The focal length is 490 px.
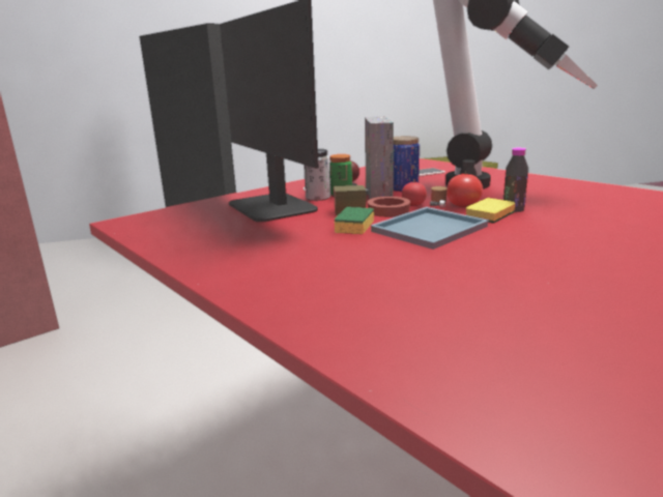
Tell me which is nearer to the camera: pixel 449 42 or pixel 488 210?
pixel 488 210

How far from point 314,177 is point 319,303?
60.9 cm

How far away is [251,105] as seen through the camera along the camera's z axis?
1.232m

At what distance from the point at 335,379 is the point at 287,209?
2.294 feet

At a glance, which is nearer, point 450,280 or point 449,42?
point 450,280

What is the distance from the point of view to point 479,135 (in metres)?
1.344

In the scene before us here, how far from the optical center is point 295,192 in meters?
1.414

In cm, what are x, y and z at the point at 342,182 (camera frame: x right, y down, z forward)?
(2.9, -17.5, 131.0)

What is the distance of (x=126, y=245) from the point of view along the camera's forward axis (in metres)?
1.015

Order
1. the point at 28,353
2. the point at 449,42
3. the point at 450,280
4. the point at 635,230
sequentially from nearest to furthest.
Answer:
the point at 450,280 < the point at 635,230 < the point at 449,42 < the point at 28,353

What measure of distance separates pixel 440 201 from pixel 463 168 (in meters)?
0.129

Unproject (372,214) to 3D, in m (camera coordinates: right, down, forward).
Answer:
(0.091, -0.075, 1.098)

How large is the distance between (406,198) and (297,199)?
0.286 m

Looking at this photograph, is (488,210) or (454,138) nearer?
(488,210)

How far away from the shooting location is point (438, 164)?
1.742 metres

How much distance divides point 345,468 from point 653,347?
3.829 ft

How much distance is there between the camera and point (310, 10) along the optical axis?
90.5 cm

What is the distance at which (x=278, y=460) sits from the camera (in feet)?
5.224

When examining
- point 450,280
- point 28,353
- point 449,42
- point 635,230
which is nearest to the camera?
point 450,280

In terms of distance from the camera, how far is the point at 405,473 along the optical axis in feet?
4.993

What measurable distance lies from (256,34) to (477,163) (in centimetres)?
66.4

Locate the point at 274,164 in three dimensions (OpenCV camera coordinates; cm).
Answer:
(-14.1, -20.7, 120.7)

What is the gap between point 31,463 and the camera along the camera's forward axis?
161.6cm
